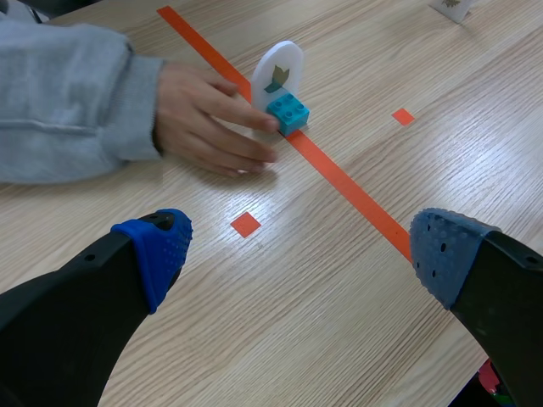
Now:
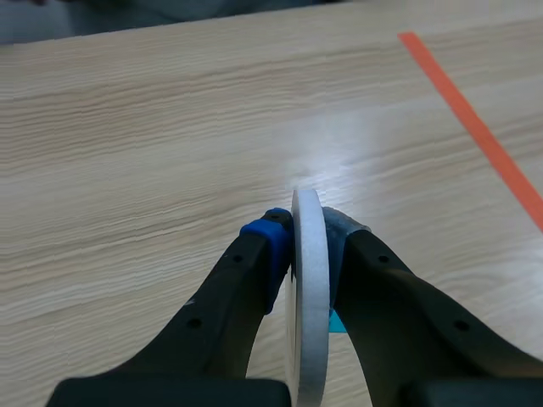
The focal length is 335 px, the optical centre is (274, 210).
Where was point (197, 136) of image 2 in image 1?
hidden
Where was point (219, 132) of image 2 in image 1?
hidden
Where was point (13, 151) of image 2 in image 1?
out of view
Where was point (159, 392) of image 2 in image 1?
on the gripper
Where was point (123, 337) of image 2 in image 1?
out of view
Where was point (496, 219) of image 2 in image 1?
hidden
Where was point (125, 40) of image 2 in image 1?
out of view
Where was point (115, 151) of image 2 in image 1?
out of view
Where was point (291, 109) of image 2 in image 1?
hidden
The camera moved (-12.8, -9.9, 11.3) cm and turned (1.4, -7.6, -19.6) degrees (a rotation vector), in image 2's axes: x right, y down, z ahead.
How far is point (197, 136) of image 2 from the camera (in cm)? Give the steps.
In image 1: hidden, so can't triangulate
Depth ≈ 26.4 cm
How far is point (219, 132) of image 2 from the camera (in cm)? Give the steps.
In image 1: hidden, so can't triangulate
Depth ≈ 26.7 cm
